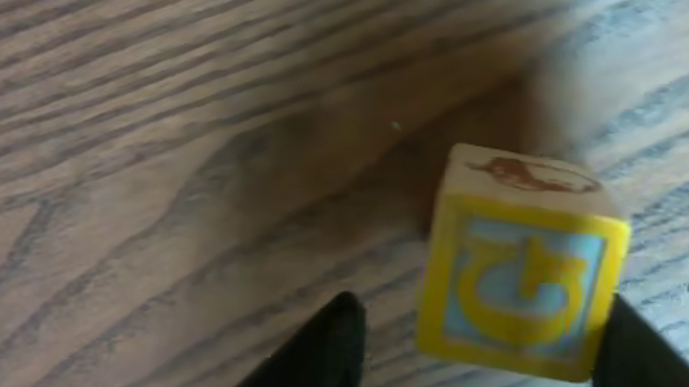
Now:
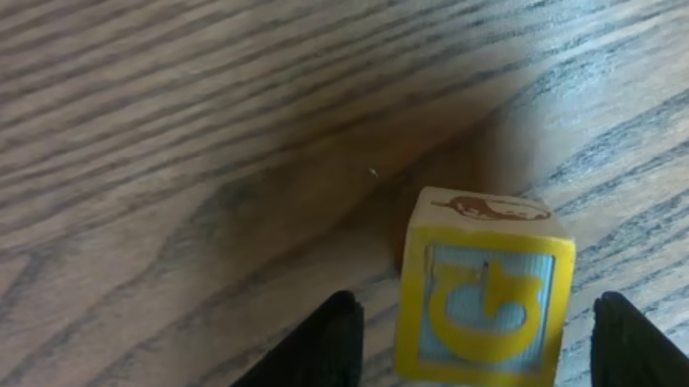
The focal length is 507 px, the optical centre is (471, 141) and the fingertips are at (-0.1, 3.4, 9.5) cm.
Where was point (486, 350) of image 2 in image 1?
[519, 331]
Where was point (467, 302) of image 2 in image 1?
[501, 280]
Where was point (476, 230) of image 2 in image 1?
[517, 203]
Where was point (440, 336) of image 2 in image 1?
[469, 313]
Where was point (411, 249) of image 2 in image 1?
[442, 219]
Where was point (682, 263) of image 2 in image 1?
out of view
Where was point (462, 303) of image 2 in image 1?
[496, 281]
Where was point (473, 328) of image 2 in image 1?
[506, 308]
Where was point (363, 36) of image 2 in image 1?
out of view
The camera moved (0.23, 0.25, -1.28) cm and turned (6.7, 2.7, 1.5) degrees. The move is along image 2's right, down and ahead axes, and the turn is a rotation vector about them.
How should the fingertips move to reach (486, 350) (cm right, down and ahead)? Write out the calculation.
Same point in image 1: (519, 331)
Lens distortion: small
Corrected for the turn = (519, 331) rotated by (-6.7, -2.7, -1.5) degrees = (503, 400)
Shift in y = 400 - 350 = 50 px
Pixels from centre = 400 - 141 = 259 px
Depth = (focal length × move down - pixels from centre × move ahead) / shift = (507 × 0.25 - 259 × (-1.28)) / 50 = (126.75 - (-331.52)) / 50 = 458.27 / 50 = 9.2 cm
Right of the camera = (x - centre x) × depth / focal length = (486 - 471) × 9.2 / 507 = 0.3 cm
Down from the camera = (y - centre y) × depth / focal length = (350 - 141) × 9.2 / 507 = 3.8 cm
Offset = (right, down, depth) - fingertips = (0.3, 3.8, 9.2) - (-0.1, 3.4, 9.5) = (0.4, 0.4, -0.3) cm
Would the fingertips close on that exact spot? yes
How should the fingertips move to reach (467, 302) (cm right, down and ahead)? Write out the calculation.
Same point in image 1: (501, 280)
Lens distortion: small
Corrected for the turn = (501, 280) rotated by (-6.7, -2.7, -1.5) degrees = (482, 345)
Shift in y = 345 - 302 = 43 px
Pixels from centre = 345 - 141 = 204 px
Depth = (focal length × move down - pixels from centre × move ahead) / shift = (507 × 0.25 - 204 × (-1.28)) / 43 = (126.75 - (-261.12)) / 43 = 387.87 / 43 = 9.0 cm
Right of the camera = (x - centre x) × depth / focal length = (467 - 471) × 9.0 / 507 = -0.1 cm
Down from the camera = (y - centre y) × depth / focal length = (302 - 141) × 9.0 / 507 = 2.9 cm
Offset = (right, down, depth) - fingertips = (-0.1, 2.9, 9.0) - (-0.1, 3.4, 9.5) = (0.0, -0.5, -0.5) cm
Would the fingertips close on that exact spot? yes
